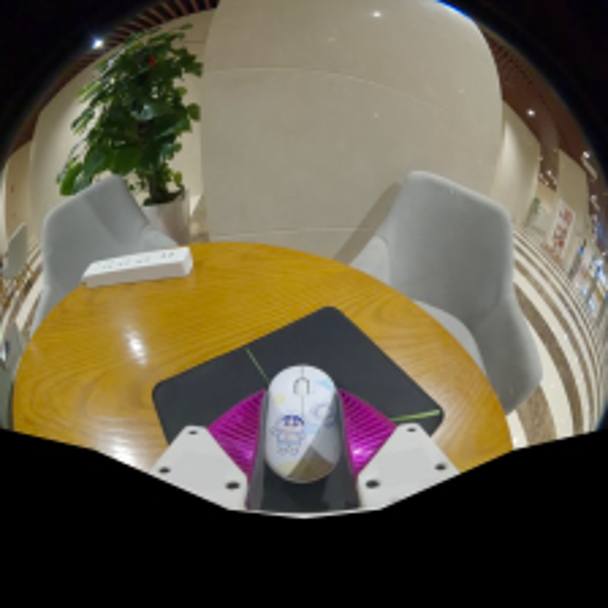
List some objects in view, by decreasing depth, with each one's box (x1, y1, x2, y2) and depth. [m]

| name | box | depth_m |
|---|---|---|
| gray chair | [350, 171, 543, 413] | 0.725 |
| white power strip | [84, 247, 193, 288] | 0.315 |
| black mouse pad | [152, 307, 442, 442] | 0.266 |

